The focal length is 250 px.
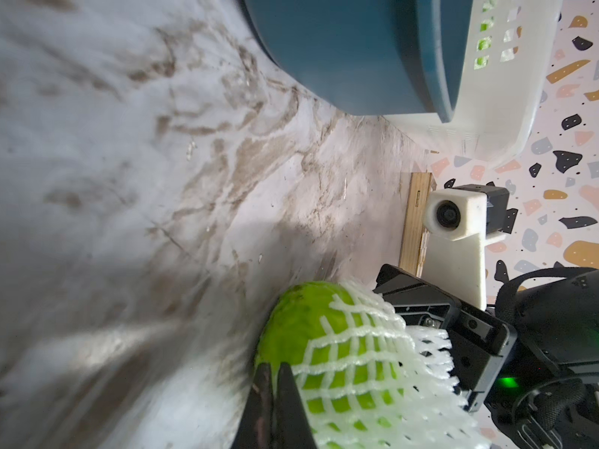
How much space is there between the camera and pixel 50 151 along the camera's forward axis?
0.172ft

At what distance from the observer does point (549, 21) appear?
15.2cm

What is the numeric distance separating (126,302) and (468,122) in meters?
0.231

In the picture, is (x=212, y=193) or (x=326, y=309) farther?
(x=326, y=309)

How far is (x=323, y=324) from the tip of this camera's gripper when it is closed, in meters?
0.029

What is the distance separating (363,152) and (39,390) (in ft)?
0.772

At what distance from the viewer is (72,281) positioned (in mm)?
58

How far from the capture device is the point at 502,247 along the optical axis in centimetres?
60.0

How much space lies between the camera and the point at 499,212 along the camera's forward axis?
0.191 metres

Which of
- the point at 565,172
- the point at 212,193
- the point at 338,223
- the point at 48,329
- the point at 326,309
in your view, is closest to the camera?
the point at 48,329

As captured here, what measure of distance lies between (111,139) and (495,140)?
22.8cm

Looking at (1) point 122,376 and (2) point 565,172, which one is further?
(2) point 565,172

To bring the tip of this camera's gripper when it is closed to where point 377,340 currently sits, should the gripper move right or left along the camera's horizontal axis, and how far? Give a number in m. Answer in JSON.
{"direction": "right", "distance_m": 0.043}

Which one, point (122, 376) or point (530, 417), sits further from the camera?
point (530, 417)

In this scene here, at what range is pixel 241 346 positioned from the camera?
118 mm

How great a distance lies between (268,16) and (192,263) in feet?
0.282

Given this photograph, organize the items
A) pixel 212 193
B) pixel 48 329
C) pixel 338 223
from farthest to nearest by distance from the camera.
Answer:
pixel 338 223 > pixel 212 193 > pixel 48 329

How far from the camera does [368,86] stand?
115 mm

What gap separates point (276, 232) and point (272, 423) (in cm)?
8.0

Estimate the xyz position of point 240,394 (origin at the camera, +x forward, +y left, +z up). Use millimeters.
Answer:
(121, 30, -80)

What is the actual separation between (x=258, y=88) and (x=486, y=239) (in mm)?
181

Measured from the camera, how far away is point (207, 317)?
97 mm

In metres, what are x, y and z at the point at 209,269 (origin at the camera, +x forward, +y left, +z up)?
(0.096, 0.036, -0.017)

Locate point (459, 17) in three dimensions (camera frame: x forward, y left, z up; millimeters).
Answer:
(172, -99, 122)

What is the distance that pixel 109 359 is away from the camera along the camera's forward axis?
0.067 meters

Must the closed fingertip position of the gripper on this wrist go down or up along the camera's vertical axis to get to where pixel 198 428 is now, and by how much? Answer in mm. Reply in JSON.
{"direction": "down", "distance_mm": 26}

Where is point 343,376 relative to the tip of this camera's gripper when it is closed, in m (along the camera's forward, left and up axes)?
(0.007, -0.026, -0.003)
